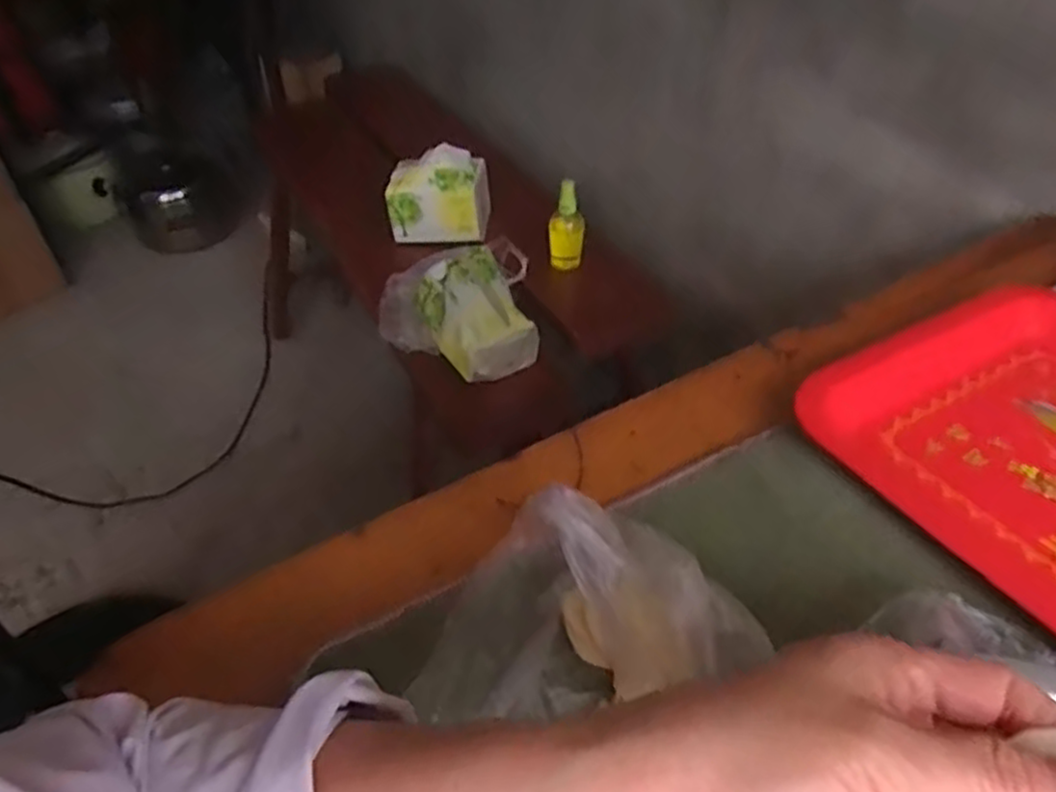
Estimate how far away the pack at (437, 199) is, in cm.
104.5
